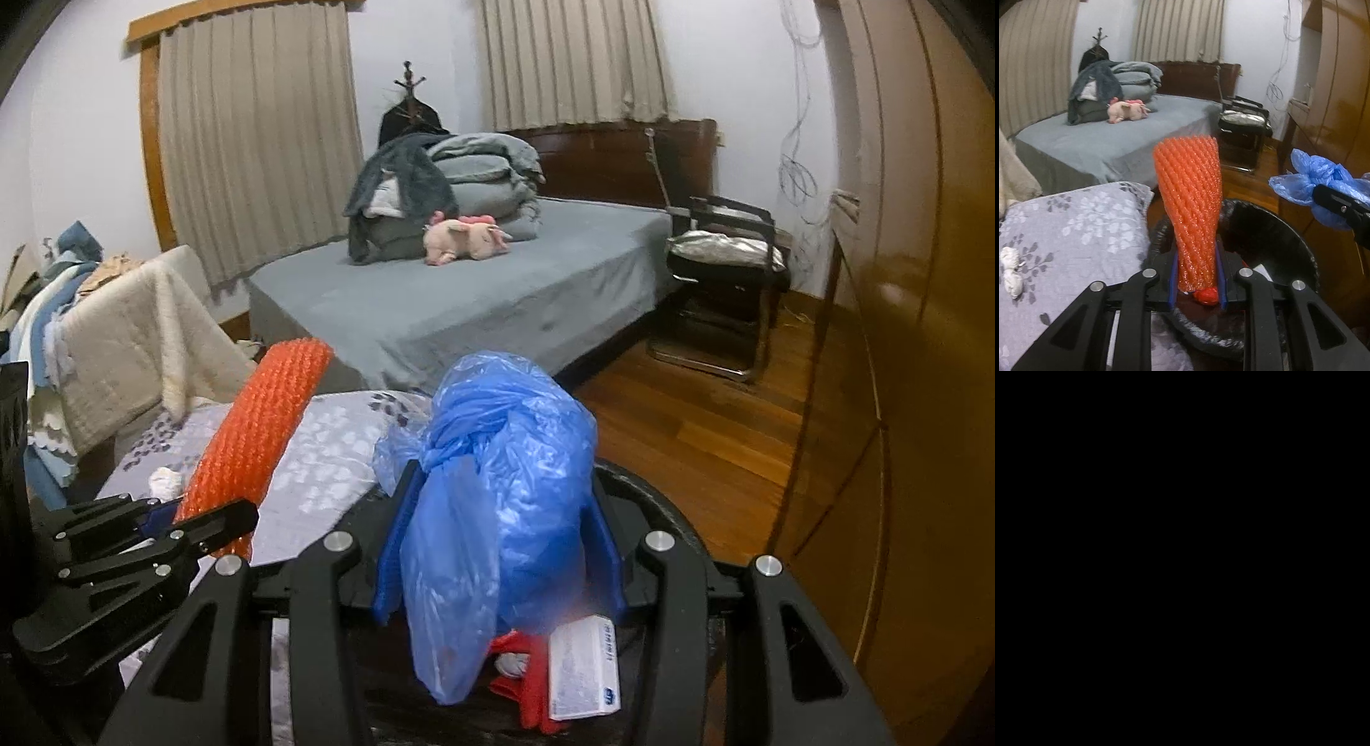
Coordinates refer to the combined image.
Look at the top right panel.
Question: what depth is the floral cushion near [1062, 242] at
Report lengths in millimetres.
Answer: 293

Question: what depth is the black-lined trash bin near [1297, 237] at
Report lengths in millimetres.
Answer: 321

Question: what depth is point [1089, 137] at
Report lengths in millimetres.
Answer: 898

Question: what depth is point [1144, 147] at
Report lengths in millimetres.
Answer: 878

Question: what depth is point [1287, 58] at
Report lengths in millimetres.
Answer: 1511

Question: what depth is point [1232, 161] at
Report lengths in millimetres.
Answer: 1676

